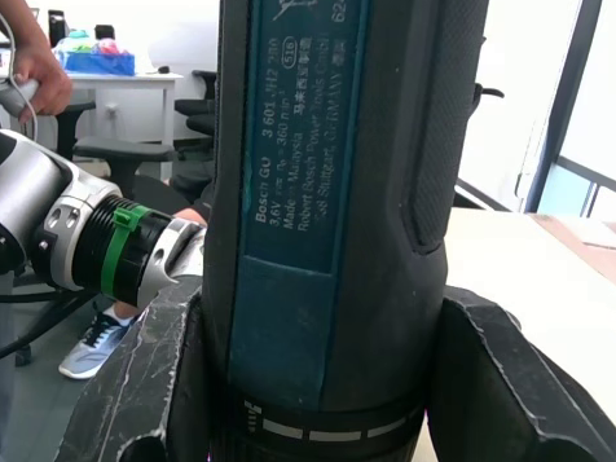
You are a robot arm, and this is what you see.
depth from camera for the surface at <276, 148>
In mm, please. 63
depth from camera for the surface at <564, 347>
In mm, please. 382
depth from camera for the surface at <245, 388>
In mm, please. 75
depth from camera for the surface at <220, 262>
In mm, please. 71
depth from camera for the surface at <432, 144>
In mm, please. 64
